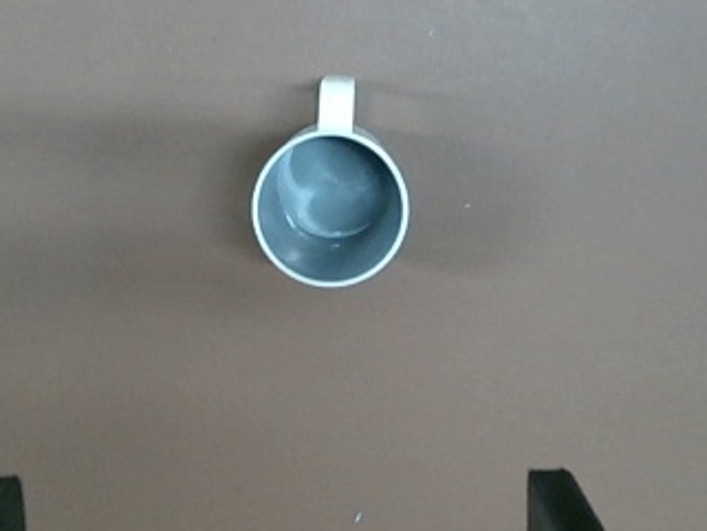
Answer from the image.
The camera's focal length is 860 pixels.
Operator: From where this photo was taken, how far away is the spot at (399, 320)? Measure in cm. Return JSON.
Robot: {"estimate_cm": 55.7}
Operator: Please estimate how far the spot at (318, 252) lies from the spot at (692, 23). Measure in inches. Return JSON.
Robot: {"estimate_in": 10.4}
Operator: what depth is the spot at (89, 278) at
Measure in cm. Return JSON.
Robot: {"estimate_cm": 55.2}
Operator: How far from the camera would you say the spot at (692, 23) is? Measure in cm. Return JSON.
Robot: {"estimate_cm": 50.4}
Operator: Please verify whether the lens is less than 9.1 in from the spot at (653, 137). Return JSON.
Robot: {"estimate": false}
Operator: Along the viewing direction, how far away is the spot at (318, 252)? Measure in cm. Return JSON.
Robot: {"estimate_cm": 51.2}
